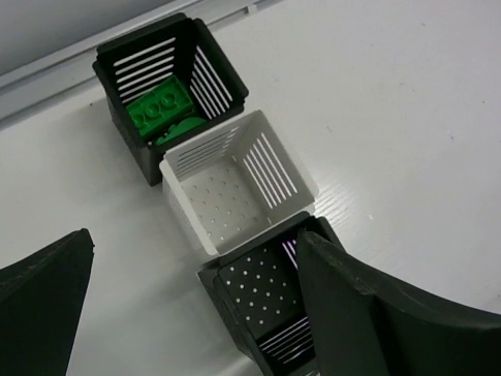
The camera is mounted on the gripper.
Query: left or right of the jaws: the black bin at (x=178, y=45)
Use a full sentence.
Result: The side of the gripper that the black bin at (x=178, y=45) is on is the left.
Query: In this picture, the white container at (x=235, y=180) is left of the gripper or right? Use a full sentence.
Result: Compared with the jaws, the white container at (x=235, y=180) is off to the right.
Query: Project the fingertip-to-white container at (x=235, y=180) vector onto the approach axis: how long is it? Use a full sentence.
Result: The remaining forward travel before the fingers are even with the white container at (x=235, y=180) is 6.5 in.
